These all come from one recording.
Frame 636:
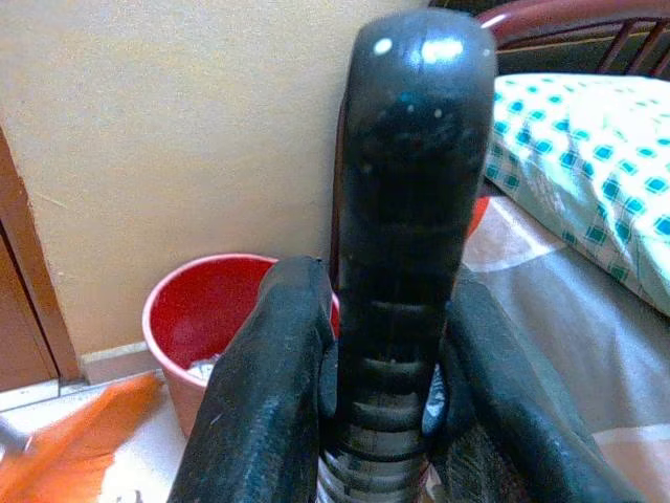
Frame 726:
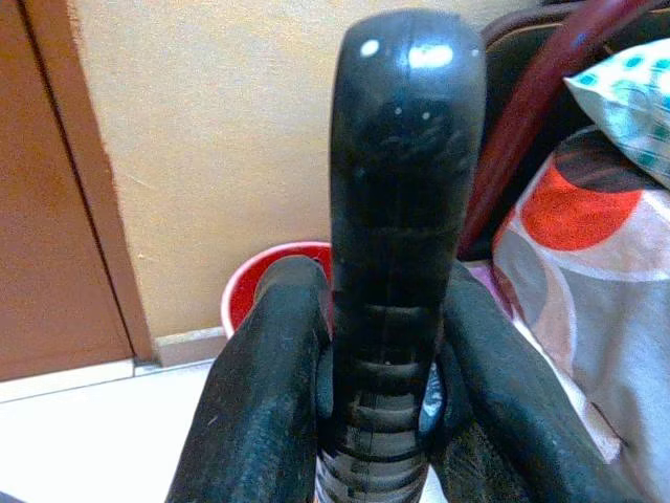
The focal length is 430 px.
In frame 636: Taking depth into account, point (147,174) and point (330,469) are 60 cm apart.
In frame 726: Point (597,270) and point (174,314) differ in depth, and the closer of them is point (597,270).
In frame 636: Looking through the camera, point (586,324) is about 41 cm away.
